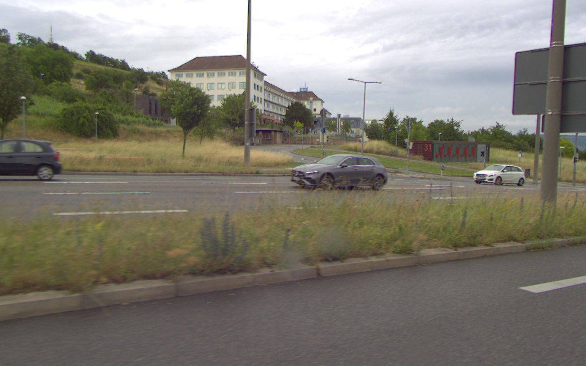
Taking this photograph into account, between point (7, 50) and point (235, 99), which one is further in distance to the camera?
point (235, 99)

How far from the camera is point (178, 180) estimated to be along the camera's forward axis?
1702 centimetres

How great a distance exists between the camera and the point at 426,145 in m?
63.9

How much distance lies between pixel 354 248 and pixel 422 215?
311cm

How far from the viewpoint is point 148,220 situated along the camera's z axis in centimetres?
737

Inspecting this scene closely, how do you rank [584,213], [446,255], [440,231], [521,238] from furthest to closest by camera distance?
[584,213], [521,238], [440,231], [446,255]

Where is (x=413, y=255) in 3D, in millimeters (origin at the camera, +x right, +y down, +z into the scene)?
(1844, 1087, 7135)

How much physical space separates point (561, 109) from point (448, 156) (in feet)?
179

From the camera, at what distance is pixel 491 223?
8.95 metres

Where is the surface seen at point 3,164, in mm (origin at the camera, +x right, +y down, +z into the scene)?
(-10408, -636, 15057)

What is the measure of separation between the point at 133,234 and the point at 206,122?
46.9m

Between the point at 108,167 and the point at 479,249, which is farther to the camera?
the point at 108,167

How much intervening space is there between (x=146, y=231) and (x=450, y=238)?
516 centimetres

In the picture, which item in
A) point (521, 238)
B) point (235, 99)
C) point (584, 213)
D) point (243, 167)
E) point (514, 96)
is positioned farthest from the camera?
point (235, 99)

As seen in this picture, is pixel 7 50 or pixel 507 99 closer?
pixel 507 99

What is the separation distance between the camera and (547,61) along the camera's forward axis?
41.7 feet

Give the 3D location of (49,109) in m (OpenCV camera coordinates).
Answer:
(-36.82, -10.63, 63.57)

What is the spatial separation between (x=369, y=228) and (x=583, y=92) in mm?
7824

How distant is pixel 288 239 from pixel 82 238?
2.85 metres

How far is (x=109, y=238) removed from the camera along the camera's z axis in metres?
5.57

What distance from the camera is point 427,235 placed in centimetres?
839

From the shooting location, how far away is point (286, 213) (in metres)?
8.65

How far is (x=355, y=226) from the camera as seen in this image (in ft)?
23.0
